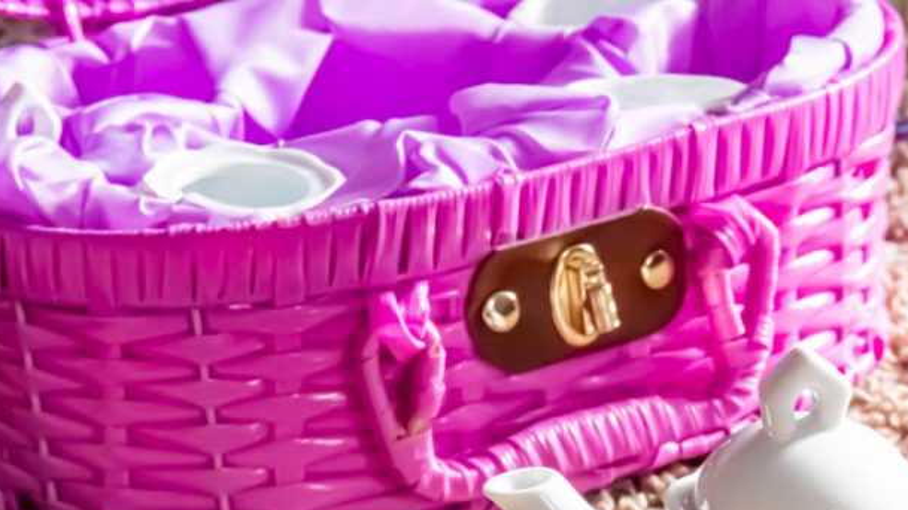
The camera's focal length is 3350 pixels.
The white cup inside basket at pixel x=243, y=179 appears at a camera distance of 0.914m.
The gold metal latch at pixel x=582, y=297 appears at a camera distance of 0.906m.
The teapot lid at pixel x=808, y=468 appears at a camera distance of 0.761m.
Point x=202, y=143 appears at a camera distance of 0.934m.
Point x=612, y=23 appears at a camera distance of 0.996m.
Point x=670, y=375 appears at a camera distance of 0.945m.
